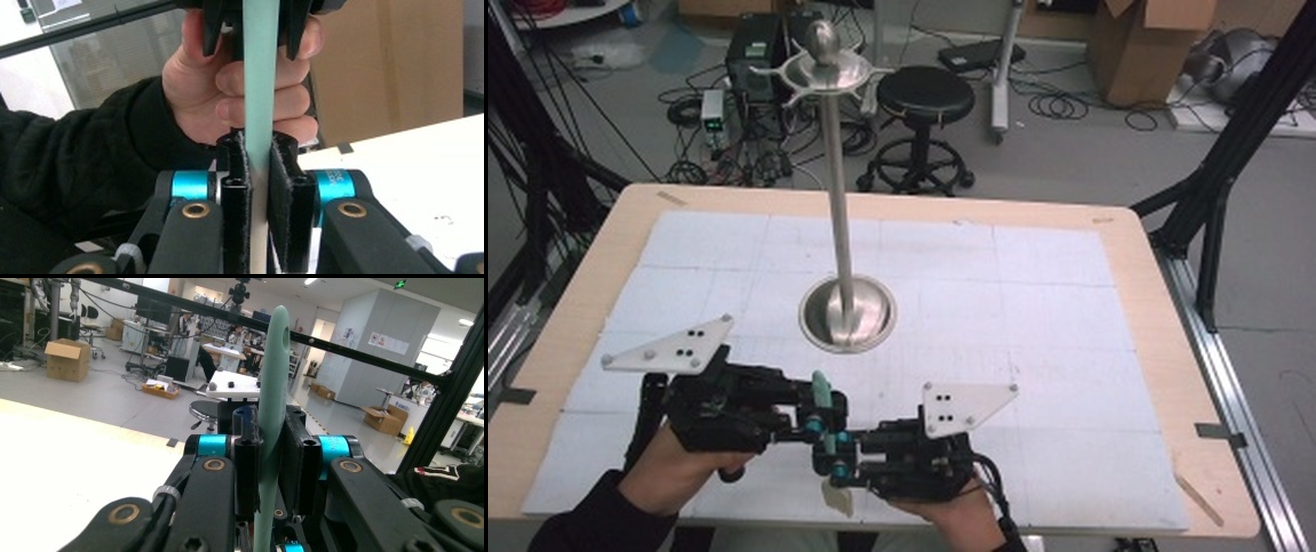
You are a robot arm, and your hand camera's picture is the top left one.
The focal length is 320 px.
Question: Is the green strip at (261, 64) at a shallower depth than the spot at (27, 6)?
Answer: yes

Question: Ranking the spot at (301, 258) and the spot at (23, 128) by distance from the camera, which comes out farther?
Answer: the spot at (23, 128)

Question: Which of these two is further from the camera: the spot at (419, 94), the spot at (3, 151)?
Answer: the spot at (419, 94)

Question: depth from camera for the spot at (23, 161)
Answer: 32.2 cm

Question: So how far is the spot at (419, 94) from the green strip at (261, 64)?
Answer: 195.3 cm

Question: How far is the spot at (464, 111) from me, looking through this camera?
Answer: 199.6 cm

